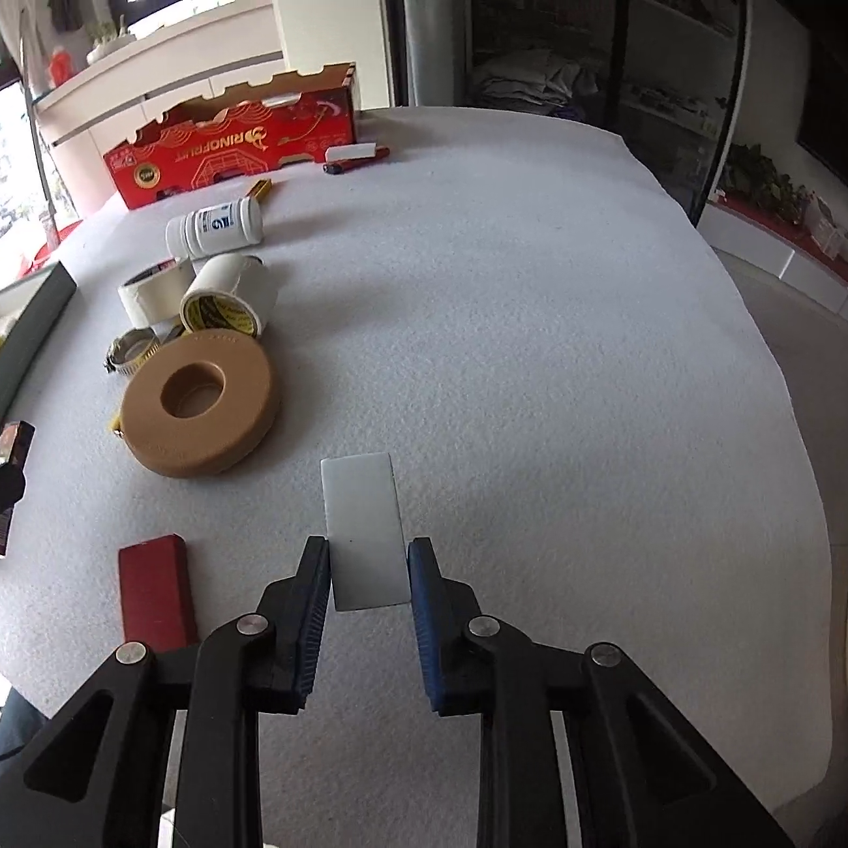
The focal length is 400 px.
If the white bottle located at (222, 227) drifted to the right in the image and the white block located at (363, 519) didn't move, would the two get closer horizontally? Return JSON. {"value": "yes"}
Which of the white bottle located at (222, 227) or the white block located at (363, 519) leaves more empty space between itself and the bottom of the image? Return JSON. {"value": "the white bottle"}
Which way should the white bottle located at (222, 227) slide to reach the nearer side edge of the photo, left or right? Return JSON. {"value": "left"}
